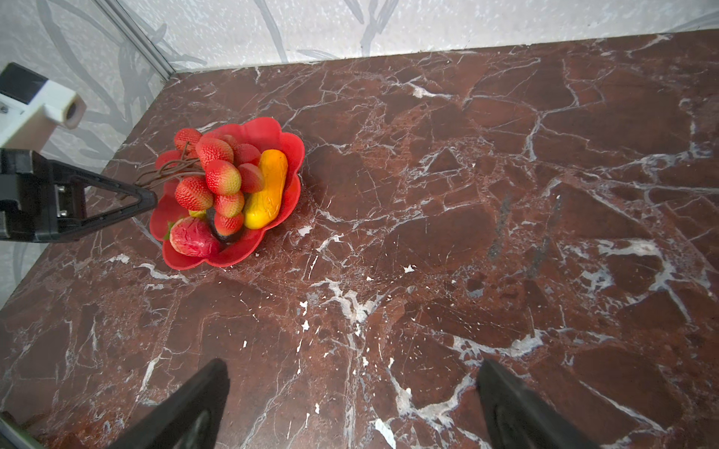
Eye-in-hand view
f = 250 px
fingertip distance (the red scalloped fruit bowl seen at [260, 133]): 415 millimetres
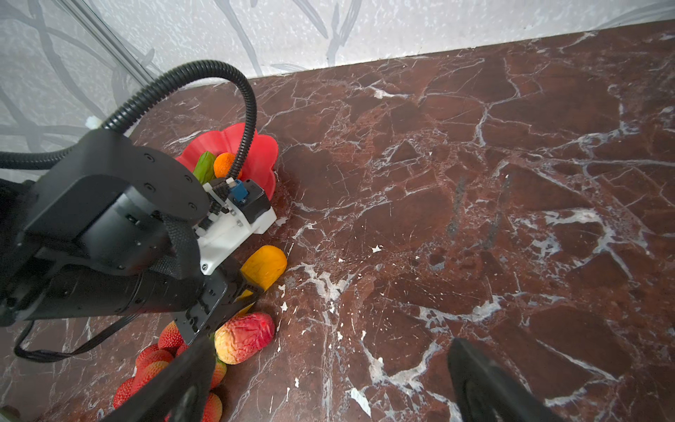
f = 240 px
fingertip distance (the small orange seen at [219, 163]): 394 millimetres
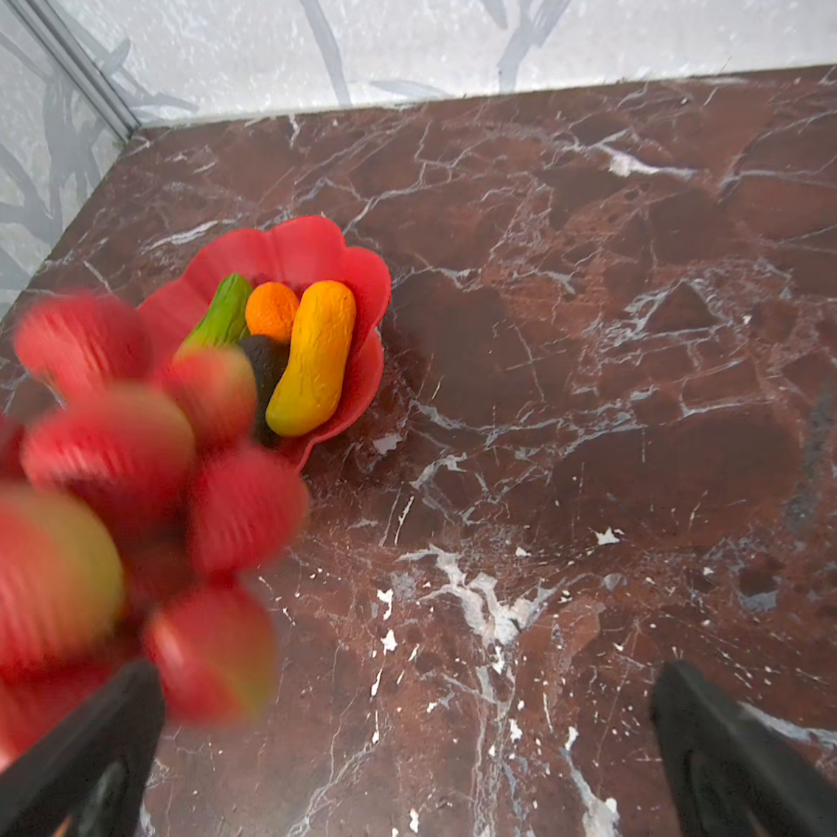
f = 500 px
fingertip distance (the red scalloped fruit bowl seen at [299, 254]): 393 millimetres
